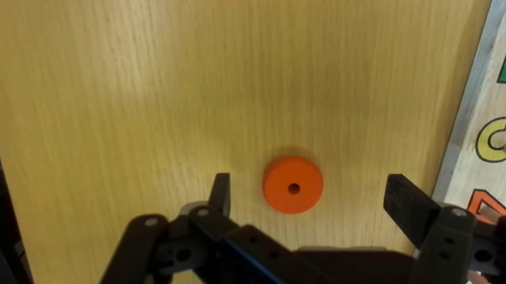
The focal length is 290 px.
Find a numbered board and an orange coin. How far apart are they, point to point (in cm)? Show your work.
Numbered board: at (482, 111), depth ≈ 16.1 cm
Orange coin: at (293, 178), depth ≈ 17.3 cm
Offset across the image ≈ 11.0 cm
Depth offset = 17.3 − 16.1 = 1.2 cm
Distance = √(offset across the image² + depth offset²) = √(11.0² + 1.2²) = 11.1 cm
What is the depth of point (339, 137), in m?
0.176
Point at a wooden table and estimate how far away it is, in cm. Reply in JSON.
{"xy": [157, 98], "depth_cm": 16.9}
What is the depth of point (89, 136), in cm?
17.5
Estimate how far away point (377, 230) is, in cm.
19.5
